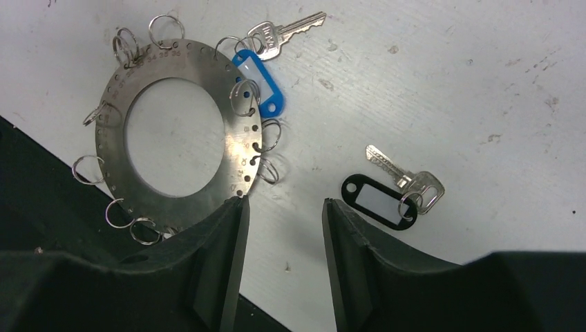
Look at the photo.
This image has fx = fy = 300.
Sweeping a vertical line from the image's left edge toward its right, would it reach the black key tag seen at (367, 195) before the silver key seen at (273, 34)? -> no
From the camera's view, if the gripper moved a little rightward, would the space between it and the black key tag seen at (367, 195) get larger or smaller? -> smaller
Scanning this photo from top to bottom, which of the black key tag seen at (367, 195) or the blue-tagged key seen at (247, 61) do you reach last? -> the black key tag
